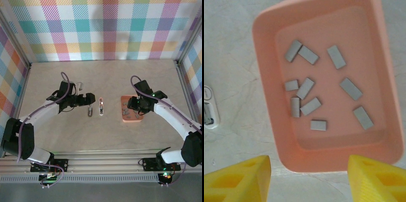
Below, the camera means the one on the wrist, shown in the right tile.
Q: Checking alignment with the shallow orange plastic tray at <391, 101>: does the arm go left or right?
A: Right
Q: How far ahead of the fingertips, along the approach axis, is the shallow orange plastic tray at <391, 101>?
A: 7.7 centimetres
